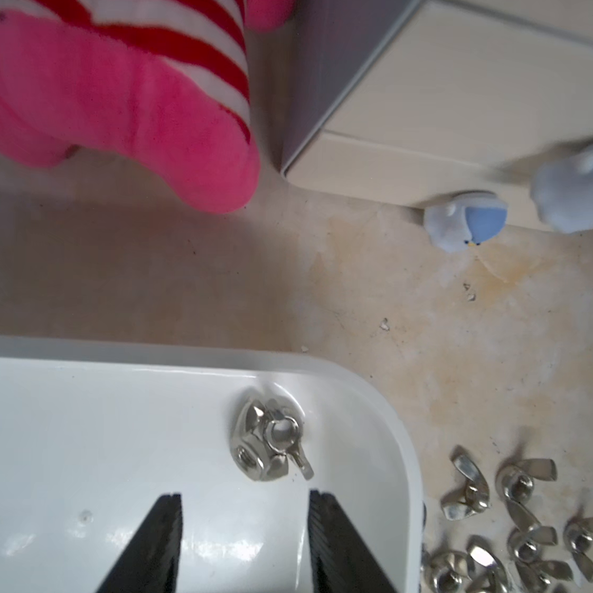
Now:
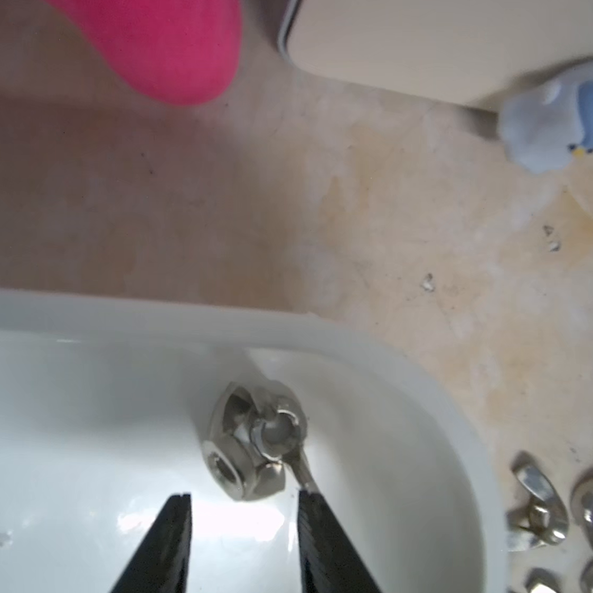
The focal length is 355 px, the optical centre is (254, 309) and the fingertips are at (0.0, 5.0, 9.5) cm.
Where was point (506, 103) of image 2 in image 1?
[427, 209]
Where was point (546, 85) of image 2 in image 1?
[448, 204]
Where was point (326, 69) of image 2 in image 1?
[312, 185]
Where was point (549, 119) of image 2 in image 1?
[451, 225]
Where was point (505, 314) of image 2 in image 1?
[440, 346]
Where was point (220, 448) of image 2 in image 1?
[245, 442]
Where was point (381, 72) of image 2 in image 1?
[348, 192]
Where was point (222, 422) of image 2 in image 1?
[244, 425]
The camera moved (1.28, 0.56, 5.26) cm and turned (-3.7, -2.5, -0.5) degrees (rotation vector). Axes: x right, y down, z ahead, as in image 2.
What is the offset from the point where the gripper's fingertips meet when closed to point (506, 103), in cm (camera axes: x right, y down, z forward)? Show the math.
Match in image 1: (427, 209)
Lens distortion: small
With the camera's turn undone = (427, 209) rotated by (3.7, 2.5, 0.5) degrees = (452, 183)
Disparity in y = 183 − 103 = 80 px
Pixels from centre = 183 − 309 = -126 px
Depth = (focal length × move down − pixels from centre × move ahead) / disparity = (355 × 0.56 − (-126) × 5.26) / 80 = (198.8 − (-662.76)) / 80 = 861.56 / 80 = 10.8 cm
Right of the camera ≈ 7.7 cm
Down from the camera ≈ -5.9 cm
Offset = (right, down, depth) − fingertips = (7.7, -5.9, 10.8) − (0.0, 5.0, 9.5) = (7.7, -10.9, 1.3) cm
Between the fingers? no
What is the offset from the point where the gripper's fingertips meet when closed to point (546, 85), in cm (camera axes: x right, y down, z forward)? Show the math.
Match in image 1: (448, 204)
Lens distortion: small
With the camera's turn undone = (448, 204) rotated by (3.7, 2.5, 0.5) degrees = (474, 177)
Disparity in y = 177 − 85 = 92 px
Pixels from centre = 177 − 309 = -132 px
Depth = (focal length × move down − pixels from centre × move ahead) / disparity = (355 × 0.56 − (-132) × 5.26) / 92 = (198.8 − (-694.32)) / 92 = 893.12 / 92 = 9.7 cm
Right of the camera ≈ 8.0 cm
Down from the camera ≈ -5.8 cm
Offset = (right, down, depth) − fingertips = (8.0, -5.8, 9.7) − (0.0, 5.0, 9.5) = (8.0, -10.8, 0.2) cm
Between the fingers? no
